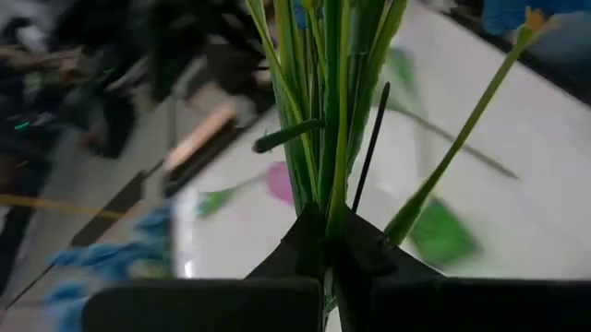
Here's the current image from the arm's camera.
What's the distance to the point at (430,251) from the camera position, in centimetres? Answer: 35.8
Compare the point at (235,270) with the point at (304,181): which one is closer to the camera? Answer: point at (304,181)
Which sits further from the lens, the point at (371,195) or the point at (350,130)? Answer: point at (371,195)
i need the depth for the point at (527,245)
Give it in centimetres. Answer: 30.4
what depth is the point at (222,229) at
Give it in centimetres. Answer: 61.7
